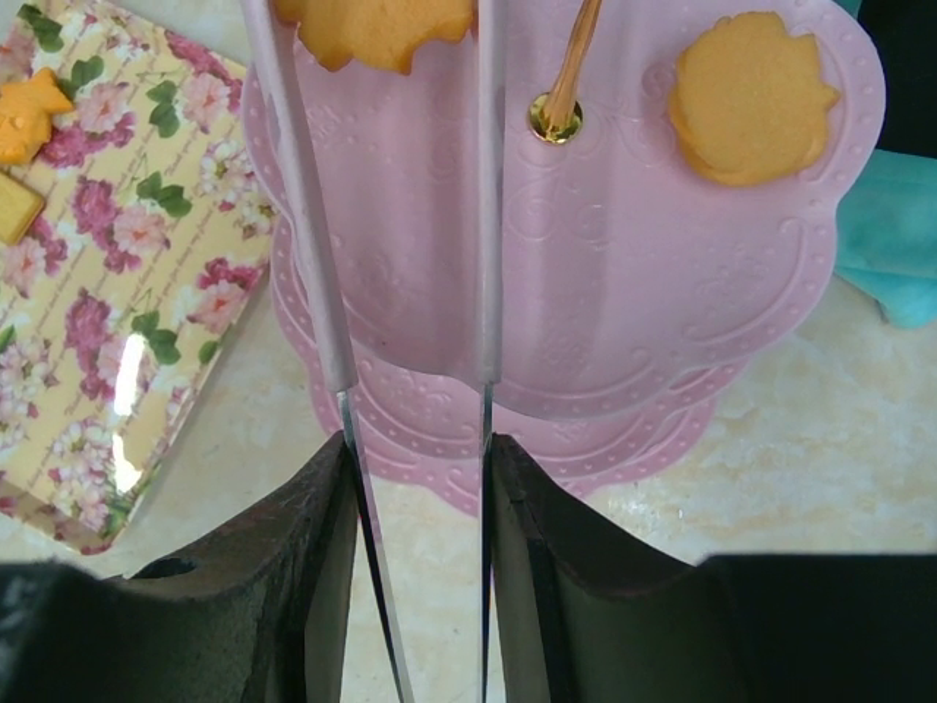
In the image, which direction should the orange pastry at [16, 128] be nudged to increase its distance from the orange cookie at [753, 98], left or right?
Left

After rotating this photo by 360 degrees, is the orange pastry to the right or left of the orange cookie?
Left

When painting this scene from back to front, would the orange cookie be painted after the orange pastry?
Yes

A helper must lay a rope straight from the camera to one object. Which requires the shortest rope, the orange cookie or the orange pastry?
The orange cookie

